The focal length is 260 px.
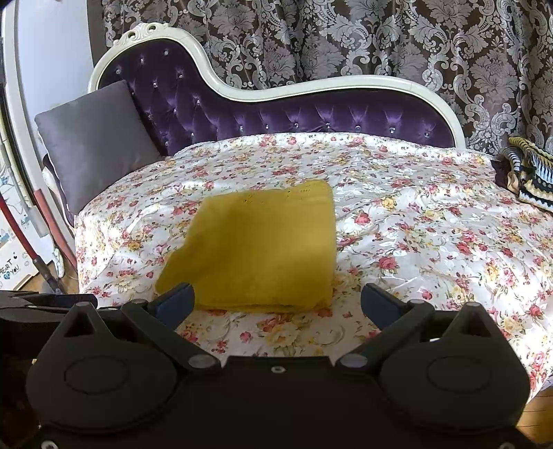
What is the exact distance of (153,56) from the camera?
0.69 meters

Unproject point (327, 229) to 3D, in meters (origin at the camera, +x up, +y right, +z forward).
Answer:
(-0.002, 0.056, 0.299)

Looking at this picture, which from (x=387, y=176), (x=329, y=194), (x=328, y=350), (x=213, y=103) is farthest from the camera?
(x=213, y=103)

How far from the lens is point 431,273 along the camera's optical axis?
243mm

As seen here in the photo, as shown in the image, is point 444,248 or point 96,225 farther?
point 96,225

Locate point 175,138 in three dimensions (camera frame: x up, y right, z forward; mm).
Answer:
(323, -379, 839)

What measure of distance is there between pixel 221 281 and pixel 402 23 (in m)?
0.73

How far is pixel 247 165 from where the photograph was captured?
23.06 inches

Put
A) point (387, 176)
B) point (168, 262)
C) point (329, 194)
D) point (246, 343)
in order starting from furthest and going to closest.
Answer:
point (387, 176), point (329, 194), point (168, 262), point (246, 343)

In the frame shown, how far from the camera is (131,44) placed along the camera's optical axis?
66.5 centimetres

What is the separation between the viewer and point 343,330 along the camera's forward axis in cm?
20.6

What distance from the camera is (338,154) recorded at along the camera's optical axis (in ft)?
1.91

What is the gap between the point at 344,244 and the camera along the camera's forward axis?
30.1 centimetres

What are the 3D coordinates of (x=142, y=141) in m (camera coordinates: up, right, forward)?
(0.280, -0.442, 0.712)

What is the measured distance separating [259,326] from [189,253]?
13.4 cm

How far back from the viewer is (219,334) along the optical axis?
234 millimetres

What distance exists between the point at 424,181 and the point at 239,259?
0.39 m

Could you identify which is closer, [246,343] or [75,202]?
[246,343]

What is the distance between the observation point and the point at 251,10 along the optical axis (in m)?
0.59

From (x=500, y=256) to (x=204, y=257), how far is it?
0.40 m

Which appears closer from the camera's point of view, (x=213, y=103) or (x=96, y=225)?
(x=96, y=225)

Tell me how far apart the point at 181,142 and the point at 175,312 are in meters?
0.88

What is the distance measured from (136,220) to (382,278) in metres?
0.45
